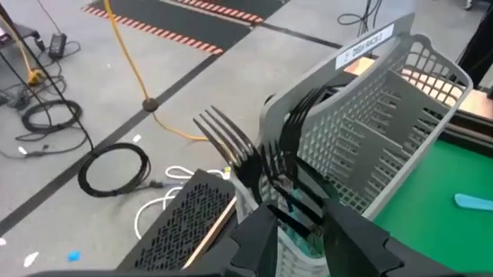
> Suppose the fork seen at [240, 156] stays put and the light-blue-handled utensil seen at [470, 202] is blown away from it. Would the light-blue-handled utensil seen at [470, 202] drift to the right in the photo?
Yes
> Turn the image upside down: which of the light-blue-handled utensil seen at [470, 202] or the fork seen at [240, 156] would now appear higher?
The light-blue-handled utensil
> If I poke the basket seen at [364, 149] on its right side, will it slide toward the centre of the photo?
Yes
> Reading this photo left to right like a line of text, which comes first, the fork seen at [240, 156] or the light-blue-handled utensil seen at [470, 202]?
The fork
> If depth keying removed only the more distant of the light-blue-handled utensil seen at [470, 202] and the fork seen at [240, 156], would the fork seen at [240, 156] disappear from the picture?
No
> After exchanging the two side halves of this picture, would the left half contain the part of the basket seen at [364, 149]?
Yes
